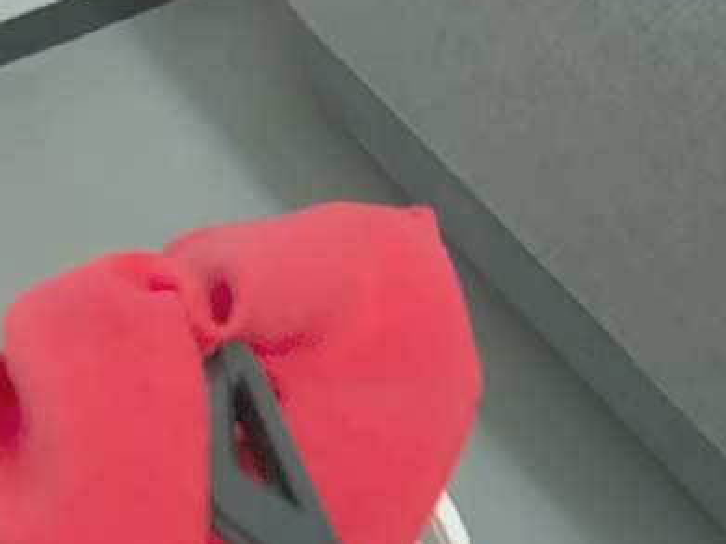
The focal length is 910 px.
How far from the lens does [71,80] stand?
61.1cm

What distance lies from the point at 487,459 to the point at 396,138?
195 millimetres

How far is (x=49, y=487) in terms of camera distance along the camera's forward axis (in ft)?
0.239

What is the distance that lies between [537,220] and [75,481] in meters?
0.430

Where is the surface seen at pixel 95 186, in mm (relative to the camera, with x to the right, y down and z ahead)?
(-172, -56, 568)

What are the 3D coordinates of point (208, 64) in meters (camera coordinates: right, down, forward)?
(-0.112, -0.152, 0.657)

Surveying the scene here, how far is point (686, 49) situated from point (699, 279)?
0.333ft

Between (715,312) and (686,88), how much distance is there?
0.102 m

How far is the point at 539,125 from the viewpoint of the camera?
0.459 meters

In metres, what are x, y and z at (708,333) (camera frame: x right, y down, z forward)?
(0.151, 0.028, 0.442)

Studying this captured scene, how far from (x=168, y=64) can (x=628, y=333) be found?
364 mm

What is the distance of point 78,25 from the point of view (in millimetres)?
625

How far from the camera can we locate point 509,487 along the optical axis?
54.4cm

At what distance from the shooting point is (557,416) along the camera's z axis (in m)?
0.579

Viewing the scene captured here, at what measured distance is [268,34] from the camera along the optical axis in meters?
0.688

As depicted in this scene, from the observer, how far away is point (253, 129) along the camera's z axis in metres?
0.635

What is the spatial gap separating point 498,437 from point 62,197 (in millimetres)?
305

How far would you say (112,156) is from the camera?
1.922 feet
